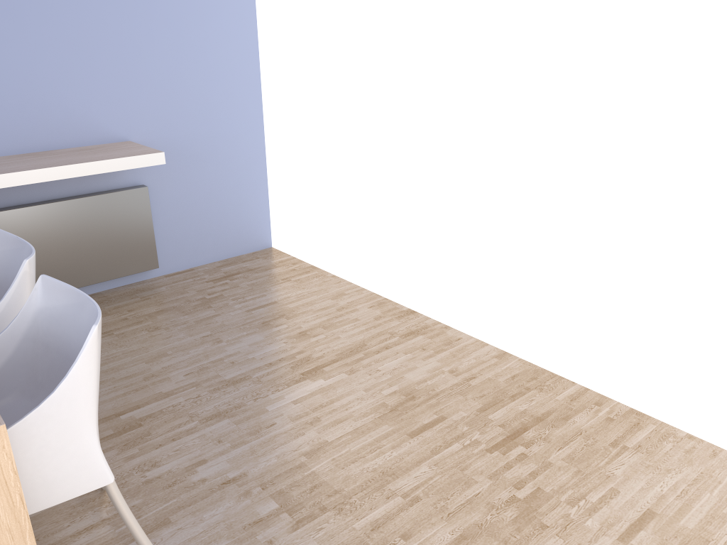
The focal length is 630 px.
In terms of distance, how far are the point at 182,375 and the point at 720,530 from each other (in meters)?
2.10

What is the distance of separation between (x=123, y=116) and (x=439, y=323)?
2.08m

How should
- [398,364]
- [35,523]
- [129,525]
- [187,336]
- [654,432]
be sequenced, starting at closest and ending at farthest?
[129,525] → [35,523] → [654,432] → [398,364] → [187,336]

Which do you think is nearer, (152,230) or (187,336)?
(187,336)

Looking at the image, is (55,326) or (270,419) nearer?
(55,326)

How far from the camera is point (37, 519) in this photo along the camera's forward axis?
1.98 meters

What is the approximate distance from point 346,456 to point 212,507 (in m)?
0.49

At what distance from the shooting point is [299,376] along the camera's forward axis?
2767 mm

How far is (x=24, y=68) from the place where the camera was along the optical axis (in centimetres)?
312

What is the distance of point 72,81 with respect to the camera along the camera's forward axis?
3278 millimetres

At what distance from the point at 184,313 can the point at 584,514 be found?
225 cm

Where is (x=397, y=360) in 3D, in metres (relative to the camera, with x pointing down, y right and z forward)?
(0.40, 0.16, 2.89)

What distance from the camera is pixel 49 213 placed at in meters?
3.31

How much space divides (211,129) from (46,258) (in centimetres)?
121

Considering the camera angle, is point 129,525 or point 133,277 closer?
point 129,525

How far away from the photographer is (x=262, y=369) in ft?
9.27

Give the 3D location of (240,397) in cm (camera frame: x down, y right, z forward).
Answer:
(52, -51, 262)

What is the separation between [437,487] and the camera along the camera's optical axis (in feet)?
6.88

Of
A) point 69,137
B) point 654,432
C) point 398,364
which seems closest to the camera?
point 654,432

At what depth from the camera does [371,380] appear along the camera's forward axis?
2.73 metres

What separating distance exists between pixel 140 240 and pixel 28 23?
1234mm

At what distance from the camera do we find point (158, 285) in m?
3.76

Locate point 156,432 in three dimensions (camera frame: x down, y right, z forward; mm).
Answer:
(609, -787, 2395)
